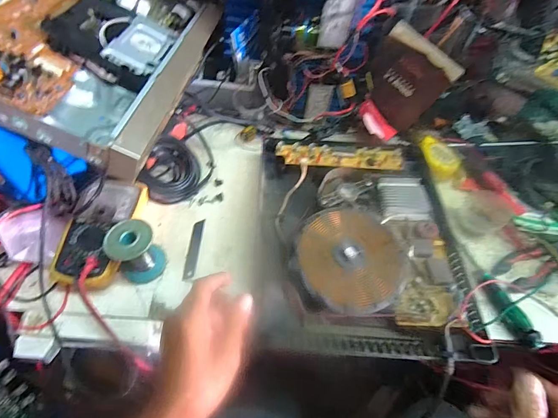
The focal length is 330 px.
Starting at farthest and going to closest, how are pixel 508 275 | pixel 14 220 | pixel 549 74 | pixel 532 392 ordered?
pixel 549 74 → pixel 508 275 → pixel 14 220 → pixel 532 392

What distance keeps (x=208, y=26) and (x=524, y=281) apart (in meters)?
0.604

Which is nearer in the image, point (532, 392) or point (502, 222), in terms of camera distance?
point (532, 392)

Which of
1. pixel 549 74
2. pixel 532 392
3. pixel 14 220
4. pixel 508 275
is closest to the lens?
pixel 532 392

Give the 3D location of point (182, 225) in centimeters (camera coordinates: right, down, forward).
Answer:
(-14.9, 2.5, 49.2)

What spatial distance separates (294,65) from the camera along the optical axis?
0.532 metres

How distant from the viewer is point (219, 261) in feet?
1.531

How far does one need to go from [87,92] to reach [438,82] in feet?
1.779

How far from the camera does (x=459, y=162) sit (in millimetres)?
573

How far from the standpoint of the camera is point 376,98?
0.629 meters

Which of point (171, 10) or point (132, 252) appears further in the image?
point (171, 10)

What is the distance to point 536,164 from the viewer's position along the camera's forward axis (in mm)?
544

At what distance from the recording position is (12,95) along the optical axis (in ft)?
1.115

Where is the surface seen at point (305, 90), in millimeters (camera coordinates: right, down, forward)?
(42, -200, 558)

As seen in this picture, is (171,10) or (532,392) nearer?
(532,392)

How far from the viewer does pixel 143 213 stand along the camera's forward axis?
1.614 ft

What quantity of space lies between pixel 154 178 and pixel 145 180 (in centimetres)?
1.5

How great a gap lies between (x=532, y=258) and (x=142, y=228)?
54.1 centimetres

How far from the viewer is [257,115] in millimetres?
625

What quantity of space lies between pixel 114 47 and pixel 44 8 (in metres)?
0.128

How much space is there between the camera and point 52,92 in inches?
14.55

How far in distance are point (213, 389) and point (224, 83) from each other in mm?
507

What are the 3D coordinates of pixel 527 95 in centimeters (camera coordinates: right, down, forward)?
(42.5, -19.6, 60.2)
